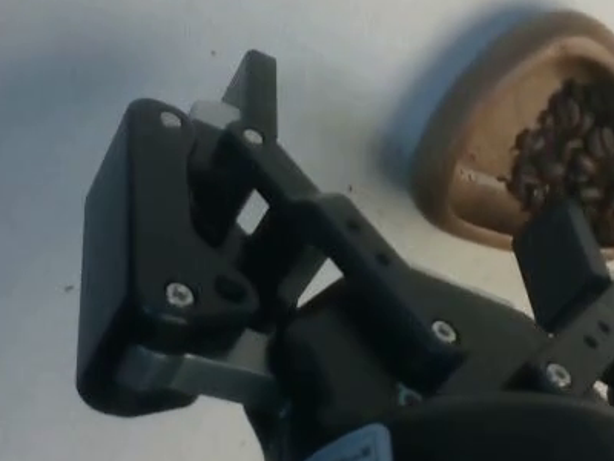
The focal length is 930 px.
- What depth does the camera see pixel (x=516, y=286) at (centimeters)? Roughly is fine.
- 35 cm
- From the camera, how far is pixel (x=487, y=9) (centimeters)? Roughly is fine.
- 29 cm
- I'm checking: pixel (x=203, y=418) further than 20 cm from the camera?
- yep
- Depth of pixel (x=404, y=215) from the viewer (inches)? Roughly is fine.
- 13 in
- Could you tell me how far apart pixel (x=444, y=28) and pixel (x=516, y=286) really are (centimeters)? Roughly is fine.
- 11 cm
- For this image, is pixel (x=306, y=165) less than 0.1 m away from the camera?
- nope
